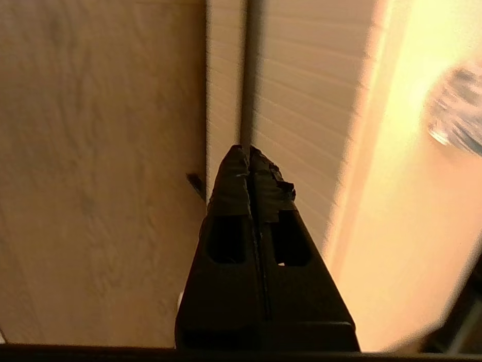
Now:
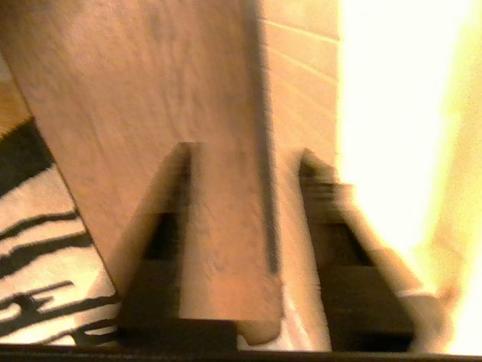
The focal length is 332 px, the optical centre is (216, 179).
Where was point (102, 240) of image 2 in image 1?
out of view
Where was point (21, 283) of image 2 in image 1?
out of view
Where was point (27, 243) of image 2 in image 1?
out of view
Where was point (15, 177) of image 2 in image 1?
out of view
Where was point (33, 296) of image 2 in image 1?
out of view
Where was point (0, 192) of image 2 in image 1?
out of view
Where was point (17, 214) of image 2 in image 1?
out of view
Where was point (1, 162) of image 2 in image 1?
out of view
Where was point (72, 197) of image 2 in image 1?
out of view
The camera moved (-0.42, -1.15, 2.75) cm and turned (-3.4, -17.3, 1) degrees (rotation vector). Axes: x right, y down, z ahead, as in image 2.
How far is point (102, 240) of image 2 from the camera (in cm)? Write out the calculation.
Same point in image 1: out of view, so can't triangulate
Depth ≈ 65.6 cm
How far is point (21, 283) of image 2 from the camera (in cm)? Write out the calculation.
Same point in image 1: out of view, so can't triangulate
Depth ≈ 65.0 cm
